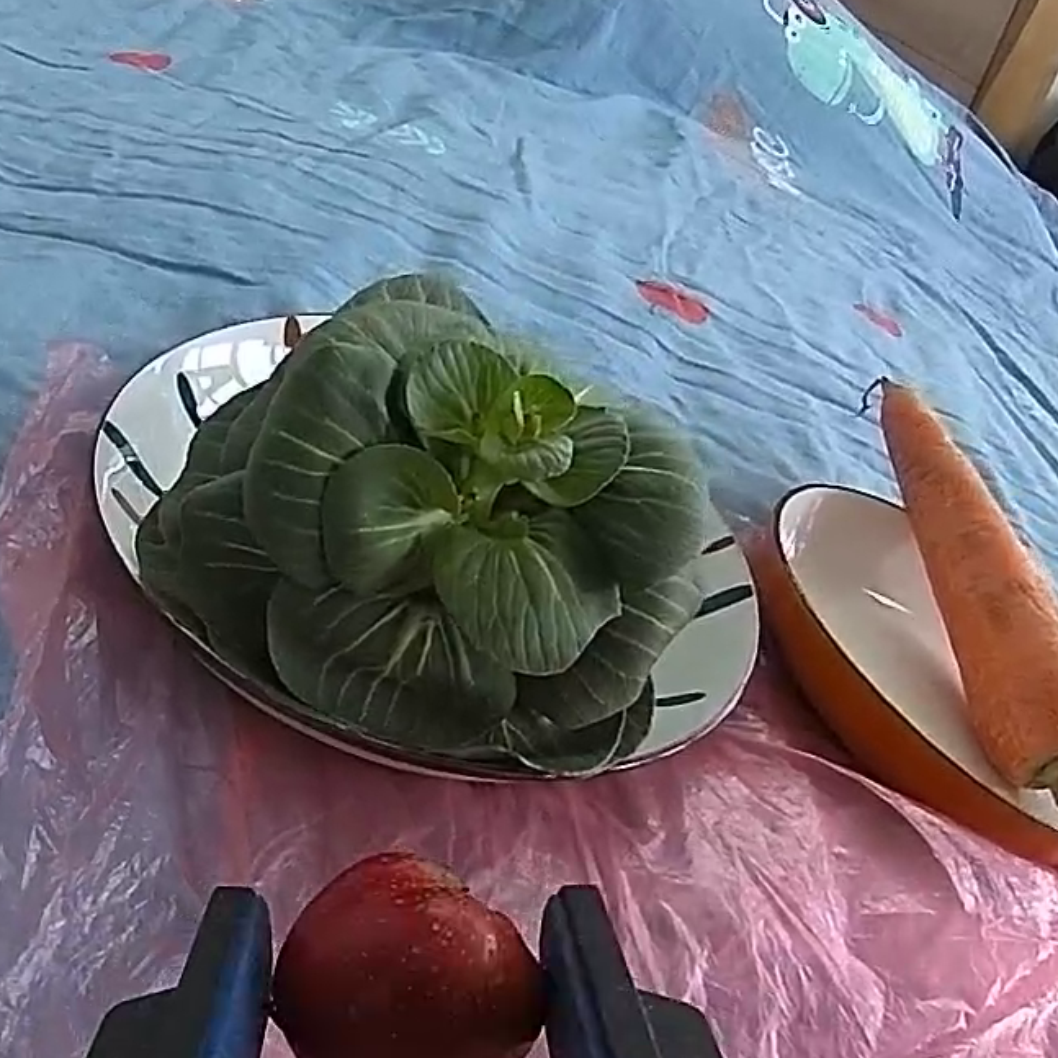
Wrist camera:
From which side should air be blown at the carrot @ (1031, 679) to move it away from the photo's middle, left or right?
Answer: left
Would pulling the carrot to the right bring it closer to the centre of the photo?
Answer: no
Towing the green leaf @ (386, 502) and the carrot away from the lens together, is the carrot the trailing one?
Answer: no
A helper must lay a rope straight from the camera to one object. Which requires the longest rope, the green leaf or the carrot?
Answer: the carrot
